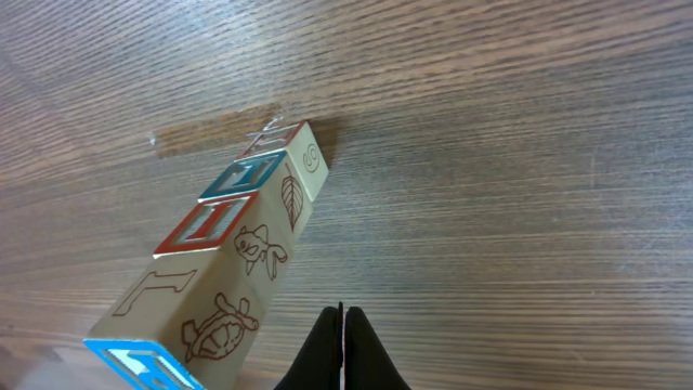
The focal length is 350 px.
Point [29, 362] is how far from the camera? about 509 millimeters
distance from point [164, 139] to point [476, 26]? about 172 millimeters
how about point [142, 225], is it farther than 400 millimeters from the camera
Write 1 for yes and 0 for no. 0
Camera distance of point [476, 26]? about 132 millimeters
Guess how far point [612, 102] is from the lens. about 136 millimeters
